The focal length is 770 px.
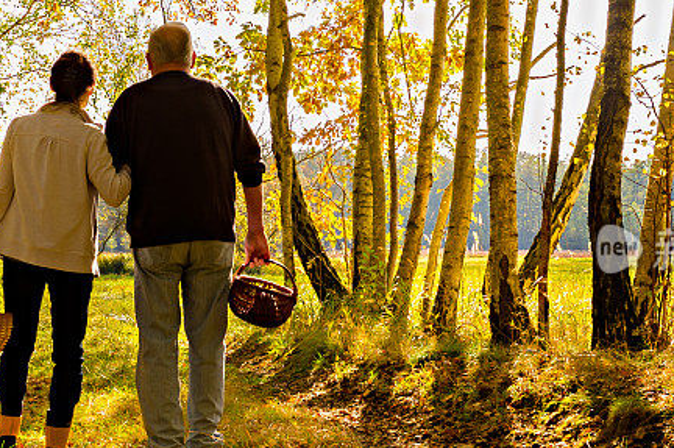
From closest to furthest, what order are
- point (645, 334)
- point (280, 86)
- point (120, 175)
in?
point (120, 175)
point (645, 334)
point (280, 86)

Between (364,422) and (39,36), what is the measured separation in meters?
11.7

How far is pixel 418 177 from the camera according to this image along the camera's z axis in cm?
1118

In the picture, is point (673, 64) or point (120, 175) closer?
point (120, 175)

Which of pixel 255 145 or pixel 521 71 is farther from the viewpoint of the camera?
pixel 521 71

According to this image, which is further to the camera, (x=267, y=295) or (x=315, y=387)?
(x=315, y=387)

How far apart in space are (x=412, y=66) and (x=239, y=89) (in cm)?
390

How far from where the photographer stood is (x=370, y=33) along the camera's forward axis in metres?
10.4

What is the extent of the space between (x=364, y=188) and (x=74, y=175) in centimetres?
595

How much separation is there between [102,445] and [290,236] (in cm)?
574

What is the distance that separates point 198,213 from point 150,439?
1.39 meters

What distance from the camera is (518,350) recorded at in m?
6.88

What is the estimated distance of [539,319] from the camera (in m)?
8.08

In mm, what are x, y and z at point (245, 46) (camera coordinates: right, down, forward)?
(-1409, -2731, 11987)

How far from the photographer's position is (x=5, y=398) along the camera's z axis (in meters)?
4.56

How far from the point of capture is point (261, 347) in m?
10.5

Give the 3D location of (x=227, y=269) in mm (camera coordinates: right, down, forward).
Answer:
(-669, 276, 4682)

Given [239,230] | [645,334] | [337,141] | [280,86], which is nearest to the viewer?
[645,334]

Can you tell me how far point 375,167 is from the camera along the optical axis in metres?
11.0

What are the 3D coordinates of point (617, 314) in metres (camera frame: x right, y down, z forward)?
(2.29, 0.75, 6.38)

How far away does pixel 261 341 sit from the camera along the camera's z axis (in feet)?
35.2

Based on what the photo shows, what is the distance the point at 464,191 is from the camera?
28.4ft

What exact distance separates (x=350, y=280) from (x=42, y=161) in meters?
7.25
